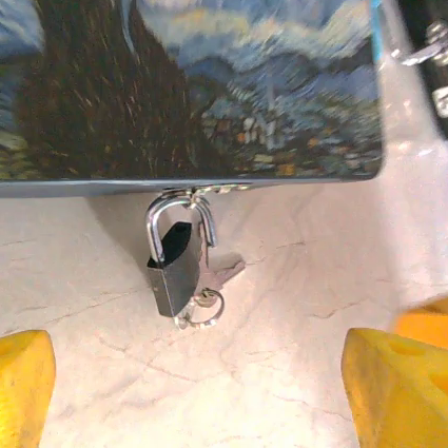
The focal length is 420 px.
Q1. how to center the jaws on the painted tin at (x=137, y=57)? left or right, up or down, how much
Use centimetres.
A1. 1.5 cm to the left; 5.8 cm up

Q2. Is the closest approach of the TCP's axis to the padlock within 5 cm? Reply YES or NO.
A2. YES

Q3. How far does the TCP still need to travel forward to reach the level of the padlock (centimetres)?
A3. 6.9 cm

Q4. Forward gap along the approach axis between gripper tips and the painted tin (centimetres)?
A4. 4.4 cm

